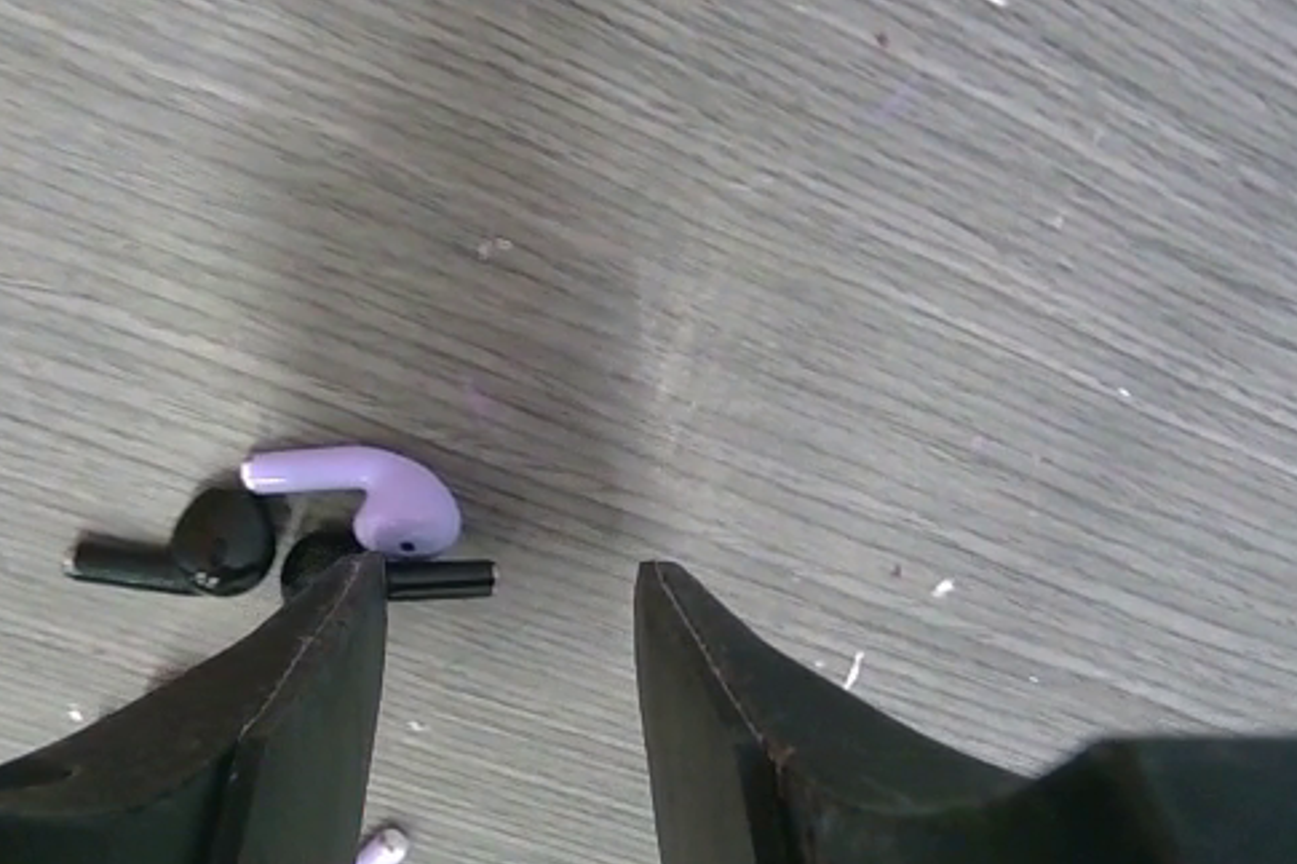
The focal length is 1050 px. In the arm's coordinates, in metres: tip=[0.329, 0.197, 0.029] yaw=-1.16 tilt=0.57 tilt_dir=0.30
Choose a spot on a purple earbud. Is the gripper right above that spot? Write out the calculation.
Purple earbud: pixel (410, 512)
Spot straight below the gripper: (501, 535)
Error right in the image ≈ -0.014 m
Error up in the image ≈ 0.006 m
Image right, in the arm's axes = (cos(yaw), sin(yaw)) = (cos(-1.16), sin(-1.16)) = (0.399, -0.917)
Image up, in the arm's axes = (-sin(yaw), cos(yaw)) = (0.917, 0.399)
Move = error right · image right + error up · image up = -0.014 · (0.399, -0.917) + 0.006 · (0.917, 0.399) = (0.000, 0.015) m
Goal = tip + move = (0.329, 0.197) + (0.000, 0.015) = (0.329, 0.212) m
Length of the move = √(0.000² + 0.015²) = 0.015 m
Lined up (within 0.02 m)? 0.015 < 0.02, so yes
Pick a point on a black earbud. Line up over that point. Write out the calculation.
Black earbud: pixel (220, 552)
Spot straight below the gripper: (501, 535)
Error right in the image ≈ -0.042 m
Error up in the image ≈ 0.001 m
Image right, in the arm's axes = (cos(yaw), sin(yaw)) = (cos(-1.16), sin(-1.16)) = (0.399, -0.917)
Image up, in the arm's axes = (-sin(yaw), cos(yaw)) = (0.917, 0.399)
Move = error right · image right + error up · image up = -0.042 · (0.399, -0.917) + 0.001 · (0.917, 0.399) = (-0.016, 0.039) m
Goal = tip + move = (0.329, 0.197) + (-0.016, 0.039) = (0.313, 0.236) m
Length of the move = √((-0.016)² + 0.039²) = 0.042 m
Lined up already (within 0.02 m)? 0.042 ≥ 0.02, so no
